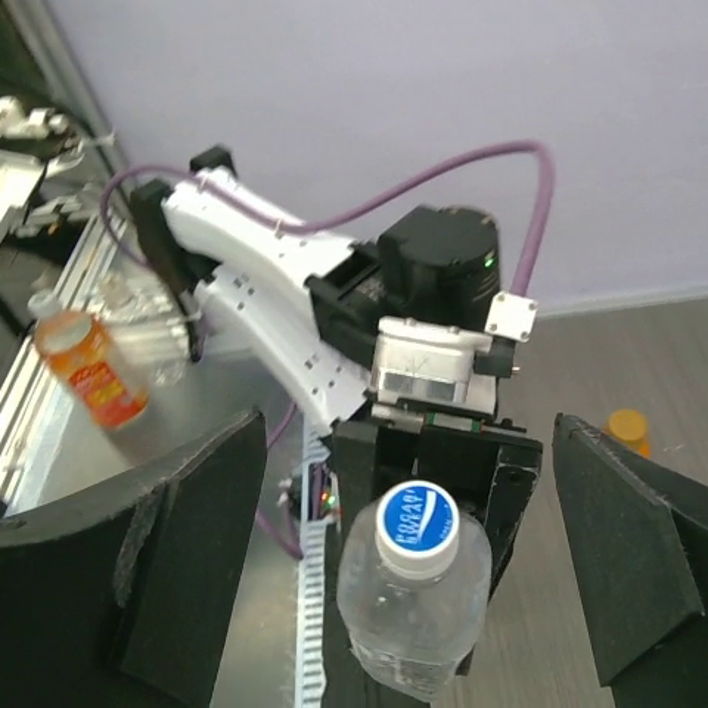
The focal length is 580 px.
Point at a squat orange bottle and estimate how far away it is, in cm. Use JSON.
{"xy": [75, 345], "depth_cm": 68.1}
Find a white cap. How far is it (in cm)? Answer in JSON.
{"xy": [416, 516], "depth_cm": 19.9}
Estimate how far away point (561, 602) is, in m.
0.588
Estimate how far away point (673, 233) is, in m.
0.854
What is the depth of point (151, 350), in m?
0.817
